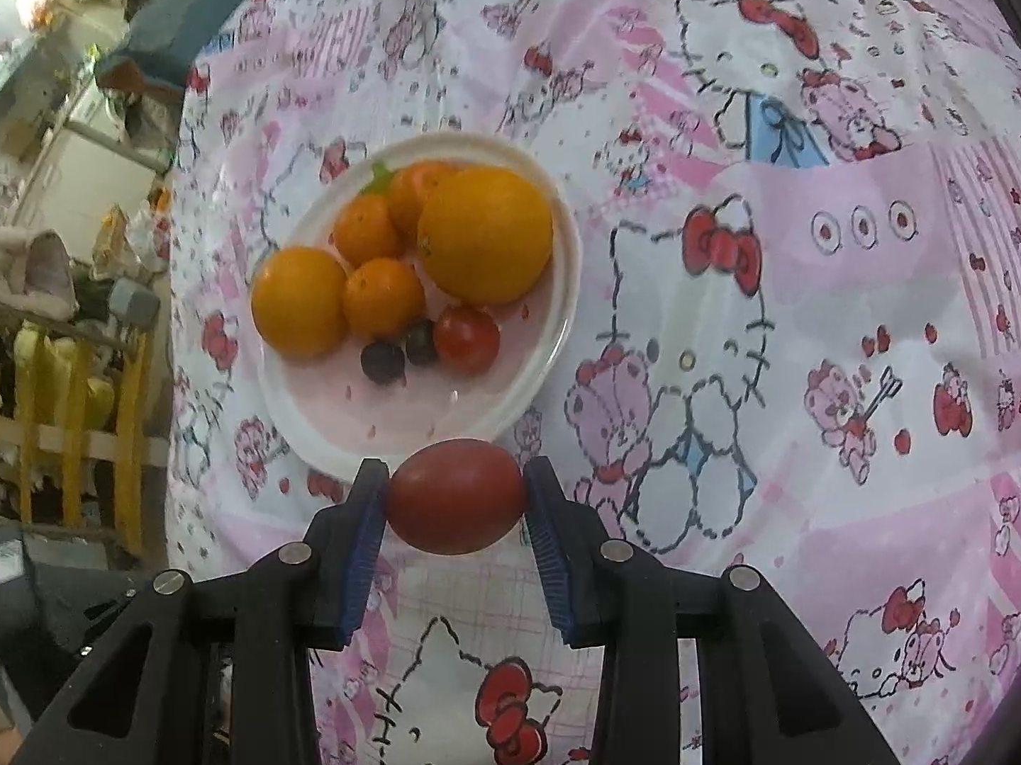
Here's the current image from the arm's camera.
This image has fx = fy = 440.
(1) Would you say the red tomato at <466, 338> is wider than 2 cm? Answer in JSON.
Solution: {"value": true}
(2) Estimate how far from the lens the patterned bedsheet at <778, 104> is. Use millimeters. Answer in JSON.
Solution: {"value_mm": 132}
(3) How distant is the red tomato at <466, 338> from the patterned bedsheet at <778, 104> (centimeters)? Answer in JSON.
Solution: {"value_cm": 18.7}
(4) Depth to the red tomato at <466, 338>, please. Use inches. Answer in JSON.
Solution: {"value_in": 7.5}
